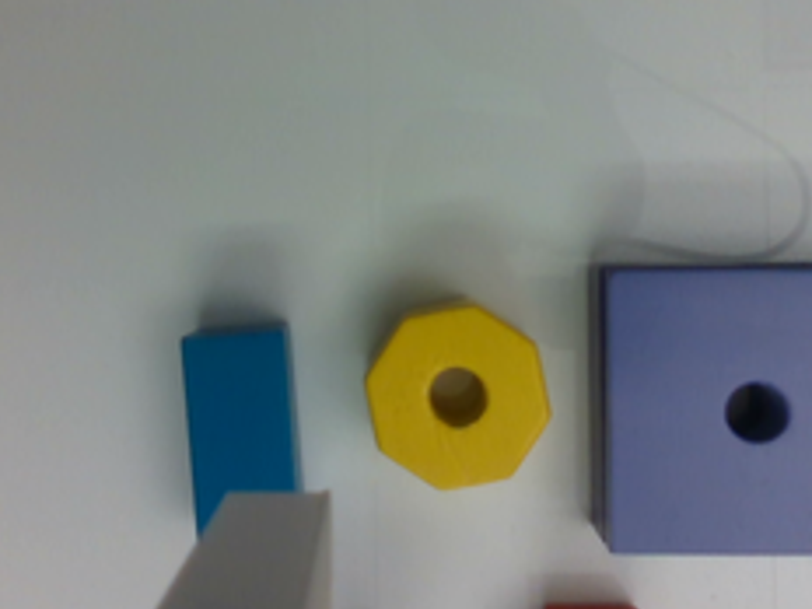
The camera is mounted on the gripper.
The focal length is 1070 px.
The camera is 327 millimetres above the table.
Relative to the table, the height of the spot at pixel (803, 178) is 0 millimetres.
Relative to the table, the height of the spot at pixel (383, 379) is 29 millimetres.
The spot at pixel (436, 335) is 28 millimetres above the table.
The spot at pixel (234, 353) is 28 millimetres above the table.
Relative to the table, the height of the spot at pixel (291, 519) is 194 millimetres.
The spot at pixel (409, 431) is 29 millimetres above the table.
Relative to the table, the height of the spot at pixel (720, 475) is 29 millimetres.
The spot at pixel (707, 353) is 29 millimetres above the table.
